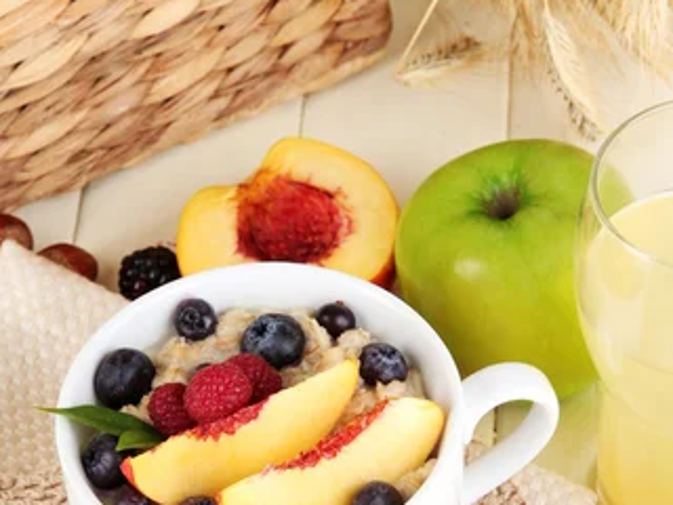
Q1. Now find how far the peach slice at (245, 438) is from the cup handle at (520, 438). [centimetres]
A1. 8.9 centimetres.

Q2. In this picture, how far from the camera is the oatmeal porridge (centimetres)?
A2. 69.6 centimetres.

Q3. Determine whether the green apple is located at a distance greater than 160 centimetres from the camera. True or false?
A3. False.

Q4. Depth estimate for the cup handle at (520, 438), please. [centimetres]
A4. 73.7 centimetres.

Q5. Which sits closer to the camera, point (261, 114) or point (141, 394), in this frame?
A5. Point (141, 394).

